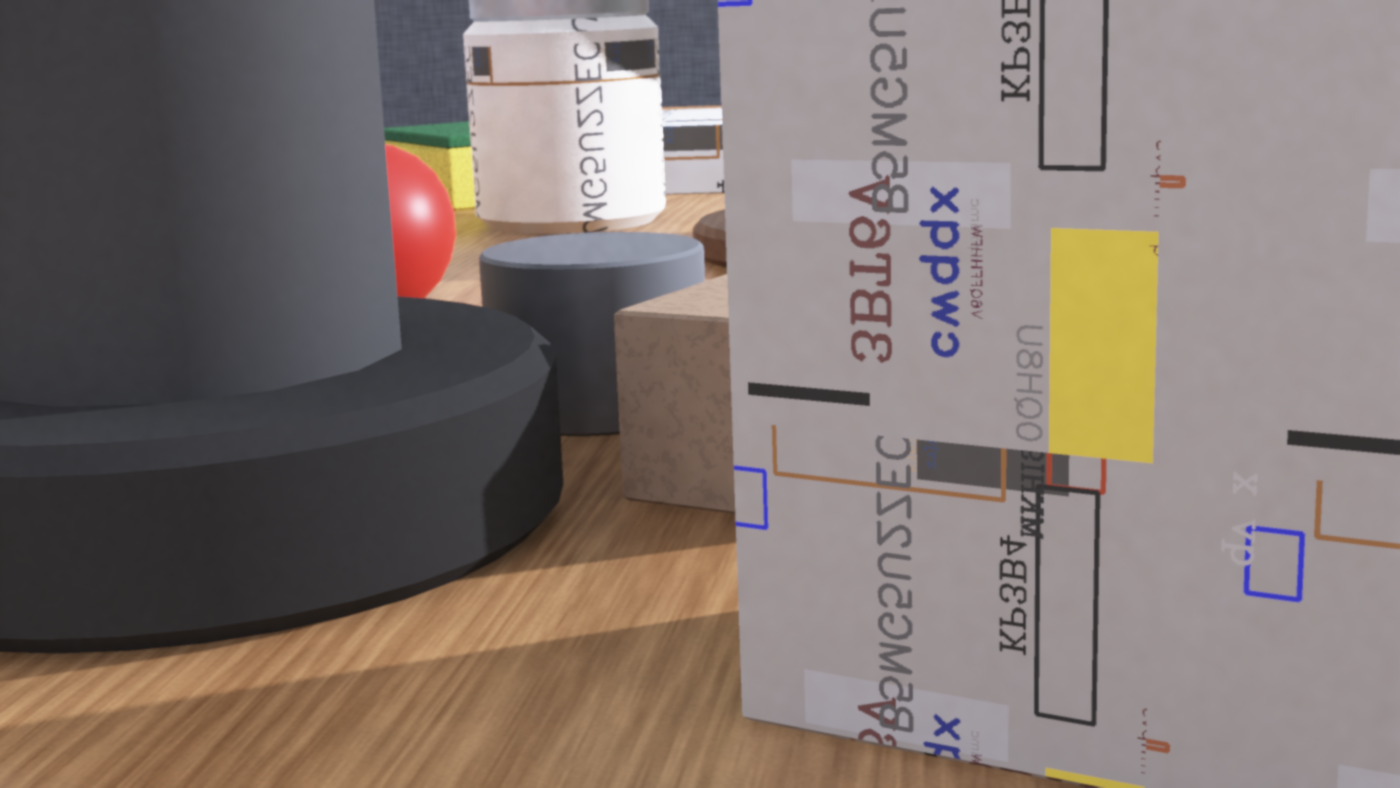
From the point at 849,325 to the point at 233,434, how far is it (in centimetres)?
10.9

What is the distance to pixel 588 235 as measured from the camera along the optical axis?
43.6 centimetres

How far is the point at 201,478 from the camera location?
26.8cm

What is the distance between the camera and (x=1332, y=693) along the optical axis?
0.649 feet

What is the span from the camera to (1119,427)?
0.667 ft

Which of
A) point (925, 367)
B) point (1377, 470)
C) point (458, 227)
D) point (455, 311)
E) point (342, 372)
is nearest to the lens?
point (1377, 470)

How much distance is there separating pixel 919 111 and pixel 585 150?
0.53 metres

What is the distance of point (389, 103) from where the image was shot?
325.2cm

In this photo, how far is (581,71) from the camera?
723 millimetres

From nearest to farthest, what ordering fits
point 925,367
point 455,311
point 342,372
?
point 925,367, point 342,372, point 455,311

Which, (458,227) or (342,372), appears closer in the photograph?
(342,372)

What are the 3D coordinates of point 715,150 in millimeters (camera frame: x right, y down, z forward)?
(8, -124, 865)

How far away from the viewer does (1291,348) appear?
191mm

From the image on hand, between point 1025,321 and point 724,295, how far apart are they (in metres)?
0.15

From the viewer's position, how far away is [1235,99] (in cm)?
18.8

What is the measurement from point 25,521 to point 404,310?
0.12 metres

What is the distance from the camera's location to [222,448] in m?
0.27

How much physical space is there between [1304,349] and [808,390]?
0.206ft

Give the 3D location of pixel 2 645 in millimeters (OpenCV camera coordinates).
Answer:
(-113, 41, 275)

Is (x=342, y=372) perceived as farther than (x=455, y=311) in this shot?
No

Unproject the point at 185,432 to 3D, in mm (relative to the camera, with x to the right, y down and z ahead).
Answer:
(-83, 6, 273)

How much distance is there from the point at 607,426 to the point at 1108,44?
8.67 inches

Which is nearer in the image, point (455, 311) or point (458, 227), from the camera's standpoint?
point (455, 311)
